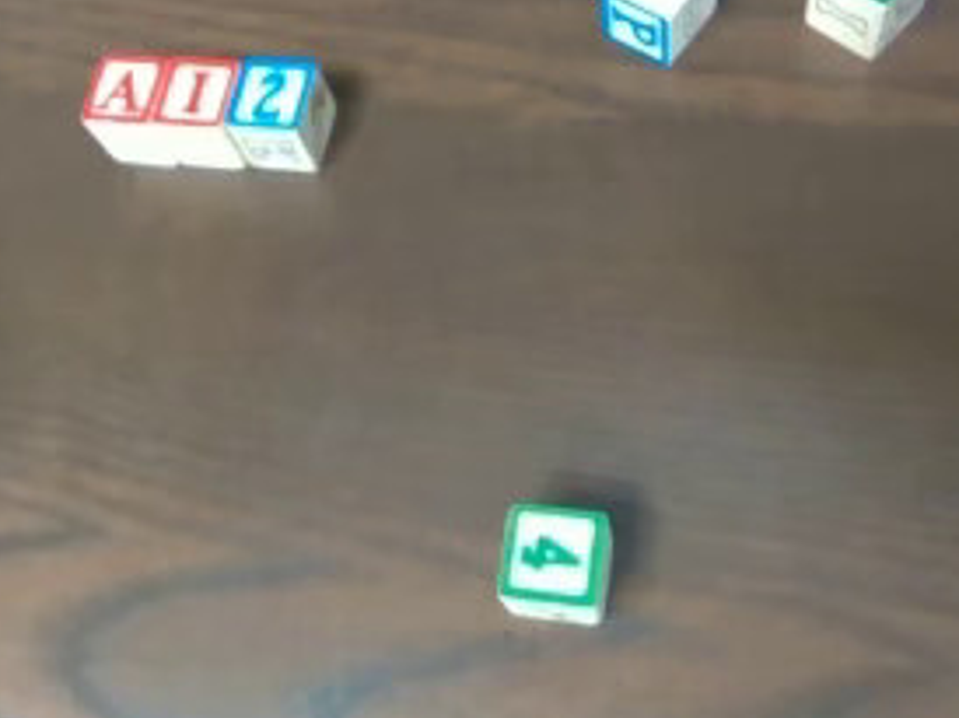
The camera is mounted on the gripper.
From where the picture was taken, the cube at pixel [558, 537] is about 33.9 cm away.
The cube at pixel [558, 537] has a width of 3.3 cm.
